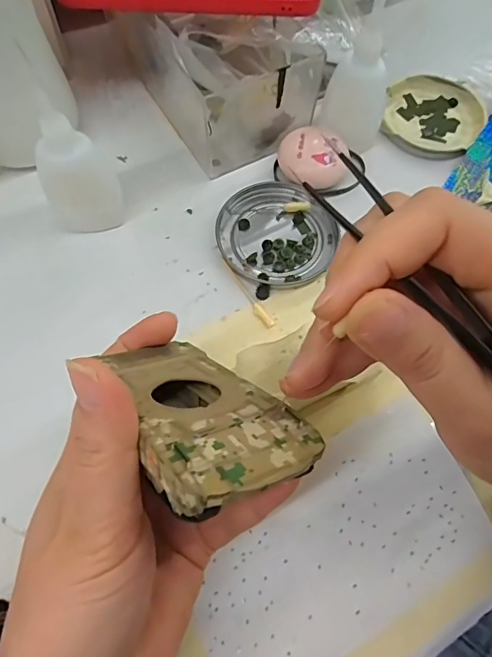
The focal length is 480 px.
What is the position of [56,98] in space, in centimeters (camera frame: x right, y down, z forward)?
(-12.4, -15.1, 31.3)

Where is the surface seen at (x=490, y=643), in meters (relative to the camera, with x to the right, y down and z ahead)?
(0.189, 0.242, 0.373)

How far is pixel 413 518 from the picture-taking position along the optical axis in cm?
24.9

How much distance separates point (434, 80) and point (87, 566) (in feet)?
1.32

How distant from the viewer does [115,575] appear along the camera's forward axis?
146mm

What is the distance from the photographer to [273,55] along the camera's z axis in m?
0.35

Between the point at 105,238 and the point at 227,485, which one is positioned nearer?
the point at 227,485

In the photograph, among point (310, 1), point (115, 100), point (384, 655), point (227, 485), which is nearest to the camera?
point (227, 485)

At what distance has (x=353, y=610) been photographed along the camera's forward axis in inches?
9.18

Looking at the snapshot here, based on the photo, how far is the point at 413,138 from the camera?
14.02 inches

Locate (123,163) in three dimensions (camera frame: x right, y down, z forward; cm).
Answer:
(-8.7, -11.8, 34.0)

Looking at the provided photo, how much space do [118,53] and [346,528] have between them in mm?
373

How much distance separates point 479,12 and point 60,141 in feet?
1.30

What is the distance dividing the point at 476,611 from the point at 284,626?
0.313 ft

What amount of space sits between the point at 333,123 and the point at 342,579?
0.948ft

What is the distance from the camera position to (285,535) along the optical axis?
0.809 feet

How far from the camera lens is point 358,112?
32.1 cm

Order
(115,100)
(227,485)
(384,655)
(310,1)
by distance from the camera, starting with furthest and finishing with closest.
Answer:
(115,100)
(310,1)
(384,655)
(227,485)

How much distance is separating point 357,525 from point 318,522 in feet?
0.07

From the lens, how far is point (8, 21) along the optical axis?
264mm

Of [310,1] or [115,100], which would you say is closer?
[310,1]

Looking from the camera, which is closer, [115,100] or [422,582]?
[422,582]

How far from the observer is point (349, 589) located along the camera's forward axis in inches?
9.33
